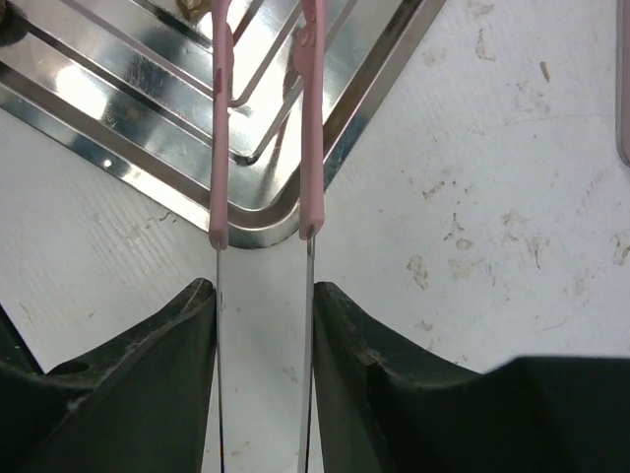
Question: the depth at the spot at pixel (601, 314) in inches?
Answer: 11.5 in from the camera.

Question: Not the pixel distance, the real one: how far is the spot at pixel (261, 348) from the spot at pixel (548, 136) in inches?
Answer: 8.5 in

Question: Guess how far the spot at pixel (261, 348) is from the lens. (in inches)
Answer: About 10.1 in from the camera.

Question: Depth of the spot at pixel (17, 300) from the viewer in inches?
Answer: Estimated at 9.0 in.

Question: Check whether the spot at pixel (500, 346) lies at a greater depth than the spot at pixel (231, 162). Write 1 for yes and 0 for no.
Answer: 1

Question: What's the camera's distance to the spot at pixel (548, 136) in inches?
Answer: The spot at pixel (548, 136) sits about 10.7 in away.

